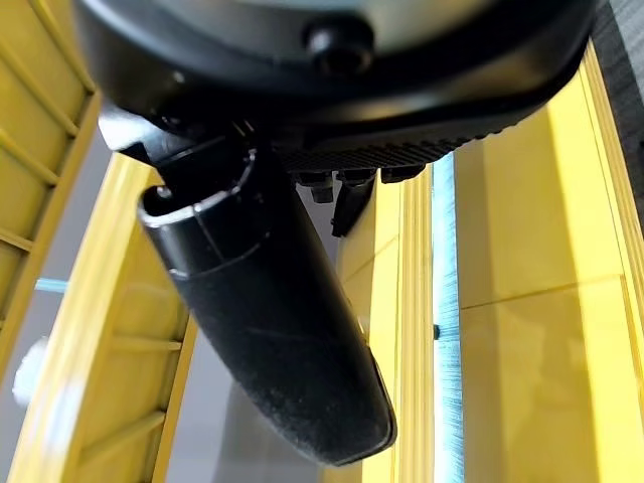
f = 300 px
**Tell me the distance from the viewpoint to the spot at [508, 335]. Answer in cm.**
Roughly 64.5cm.

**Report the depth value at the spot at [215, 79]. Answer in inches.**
Roughly 1.8in.

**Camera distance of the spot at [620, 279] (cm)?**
Roughly 45.9cm.

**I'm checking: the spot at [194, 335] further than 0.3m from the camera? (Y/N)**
Y.

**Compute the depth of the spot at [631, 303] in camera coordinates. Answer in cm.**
Roughly 44.0cm.

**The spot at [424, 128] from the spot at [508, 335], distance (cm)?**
Roughly 73.2cm.

